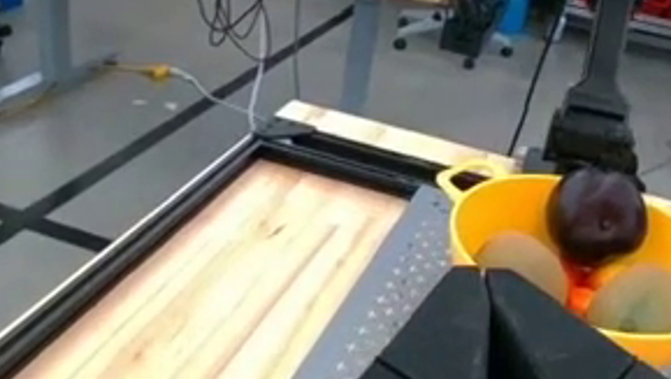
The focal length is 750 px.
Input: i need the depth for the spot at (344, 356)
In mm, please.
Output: 397
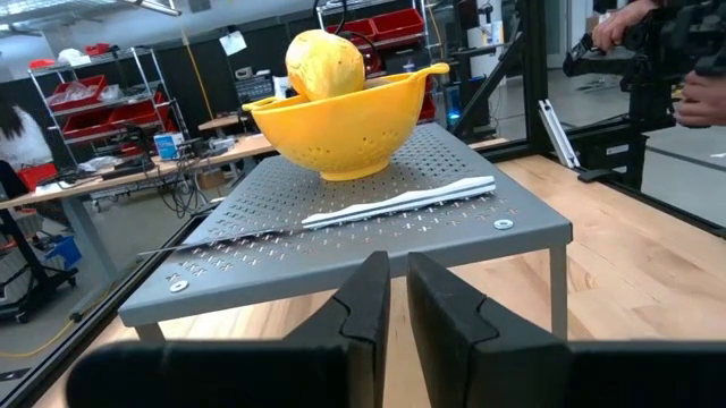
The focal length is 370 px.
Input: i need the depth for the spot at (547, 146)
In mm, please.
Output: 733
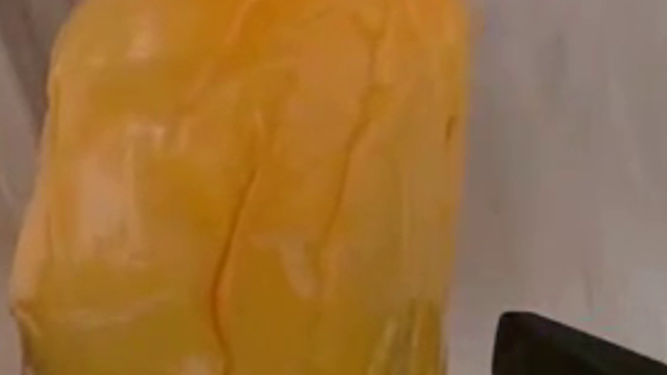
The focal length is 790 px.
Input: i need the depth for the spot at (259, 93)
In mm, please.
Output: 84
